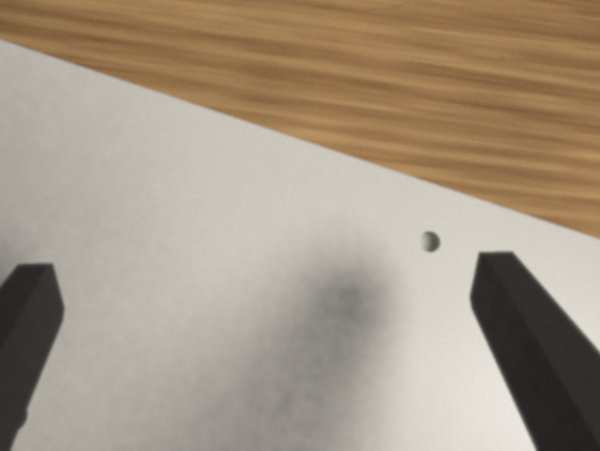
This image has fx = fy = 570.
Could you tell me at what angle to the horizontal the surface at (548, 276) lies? 0°.
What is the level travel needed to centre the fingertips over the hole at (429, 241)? 3.8 cm.
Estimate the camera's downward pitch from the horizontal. 77°.
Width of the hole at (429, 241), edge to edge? 0.5 cm.
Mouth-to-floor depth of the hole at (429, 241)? 0.3 cm.
